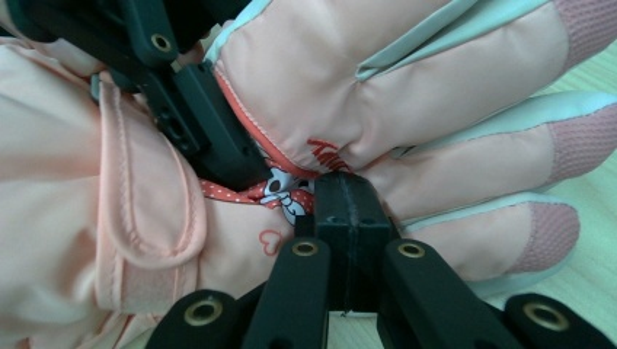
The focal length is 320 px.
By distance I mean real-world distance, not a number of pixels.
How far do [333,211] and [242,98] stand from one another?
0.164 feet

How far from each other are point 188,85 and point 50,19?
0.033 meters

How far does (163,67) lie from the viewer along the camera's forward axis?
0.274 feet

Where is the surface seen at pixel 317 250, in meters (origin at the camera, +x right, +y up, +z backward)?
(0.002, -0.016, -0.066)

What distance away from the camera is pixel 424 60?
0.294 ft

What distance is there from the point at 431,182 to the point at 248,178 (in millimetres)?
59

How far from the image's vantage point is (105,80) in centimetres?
10.4

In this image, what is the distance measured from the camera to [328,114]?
99mm

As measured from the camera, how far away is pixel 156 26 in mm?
82

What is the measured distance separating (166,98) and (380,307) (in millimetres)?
77

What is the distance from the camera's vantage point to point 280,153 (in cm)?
10.8

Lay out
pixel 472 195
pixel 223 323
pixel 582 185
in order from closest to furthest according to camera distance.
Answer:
pixel 223 323, pixel 472 195, pixel 582 185

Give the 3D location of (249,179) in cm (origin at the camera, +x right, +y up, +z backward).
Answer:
(-2.0, -0.2, -10.7)

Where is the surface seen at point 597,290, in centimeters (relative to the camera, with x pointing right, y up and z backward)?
(10.2, -4.1, -11.1)

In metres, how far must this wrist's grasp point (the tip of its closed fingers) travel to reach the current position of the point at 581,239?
0.097

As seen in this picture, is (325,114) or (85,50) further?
(325,114)

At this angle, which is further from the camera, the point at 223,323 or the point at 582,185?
the point at 582,185

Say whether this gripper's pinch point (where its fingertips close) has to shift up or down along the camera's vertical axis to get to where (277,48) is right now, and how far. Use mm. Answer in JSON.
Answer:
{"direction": "up", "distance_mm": 44}

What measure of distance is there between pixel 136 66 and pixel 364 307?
0.084 m

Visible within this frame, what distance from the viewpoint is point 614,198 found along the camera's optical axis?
126mm

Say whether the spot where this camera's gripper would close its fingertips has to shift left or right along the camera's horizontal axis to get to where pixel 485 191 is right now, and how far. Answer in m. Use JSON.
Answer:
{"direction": "right", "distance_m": 0.049}

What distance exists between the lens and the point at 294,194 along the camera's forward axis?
10.6 cm

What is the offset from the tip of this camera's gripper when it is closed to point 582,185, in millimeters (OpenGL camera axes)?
(104, 2, -17)

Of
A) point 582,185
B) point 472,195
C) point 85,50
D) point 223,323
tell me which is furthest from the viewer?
point 582,185

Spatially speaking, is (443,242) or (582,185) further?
(582,185)

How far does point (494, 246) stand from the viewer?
92mm

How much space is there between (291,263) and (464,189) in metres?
0.064
